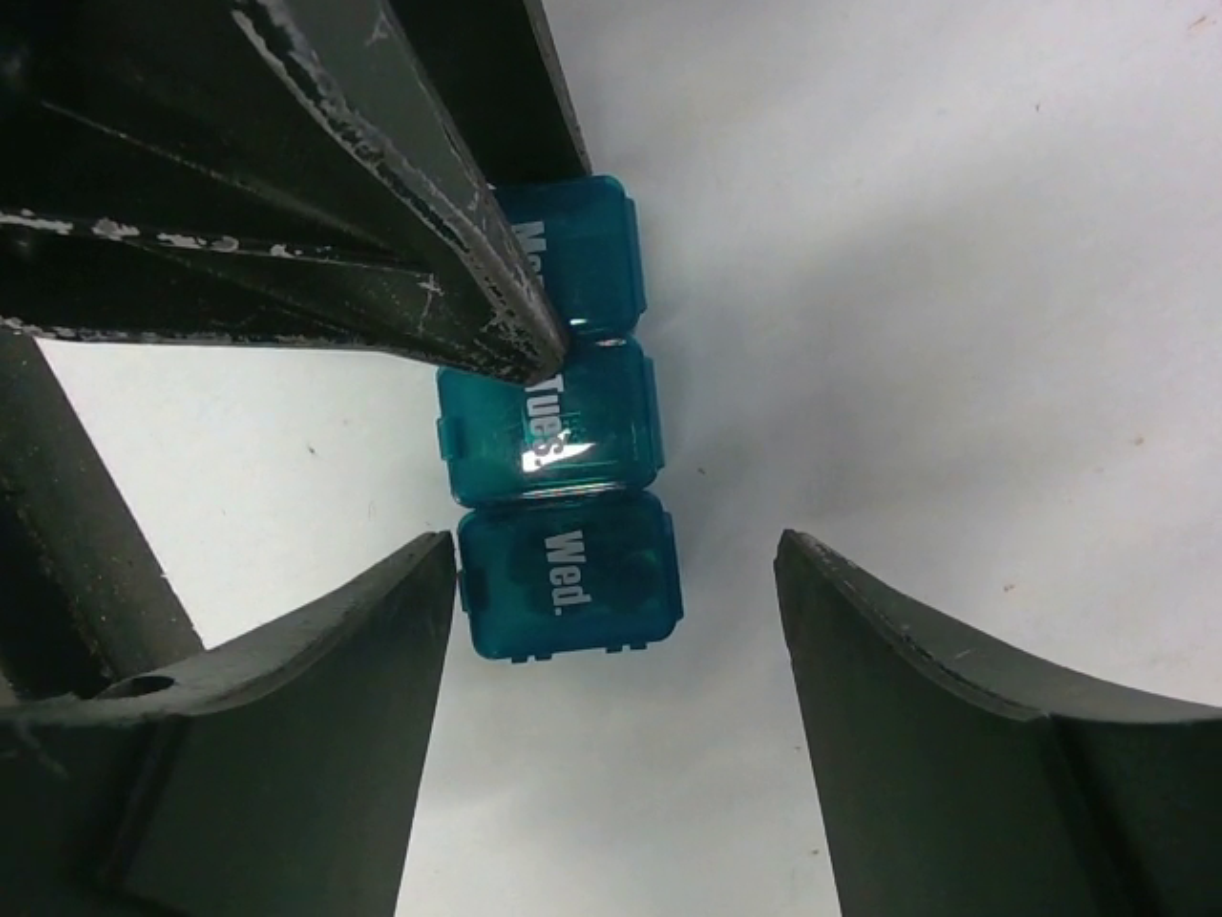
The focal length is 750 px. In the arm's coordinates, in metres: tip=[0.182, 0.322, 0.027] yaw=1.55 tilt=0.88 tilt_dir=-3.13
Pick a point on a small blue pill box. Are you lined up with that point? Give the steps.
Small blue pill box: pixel (562, 574)
Spot straight below the gripper: (613, 548)
Offset right in the picture ≈ -0.009 m
Offset up in the picture ≈ -0.004 m
Picture right, in the arm's axes = (cos(yaw), sin(yaw)) = (cos(1.55), sin(1.55)) = (0.021, 1.000)
Picture up, in the arm's axes = (-sin(yaw), cos(yaw)) = (-1.000, 0.021)
Move = offset right × picture right + offset up × picture up = -0.009 × (0.021, 1.000) + (-0.004) × (-1.000, 0.021) = (0.004, -0.009) m
Goal = tip + move = (0.182, 0.322) + (0.004, -0.009) = (0.186, 0.313) m
Length of the move = √(0.004² + (-0.009)²) = 0.010 m
Lined up (within 0.02 m)? 0.010 < 0.02, so yes
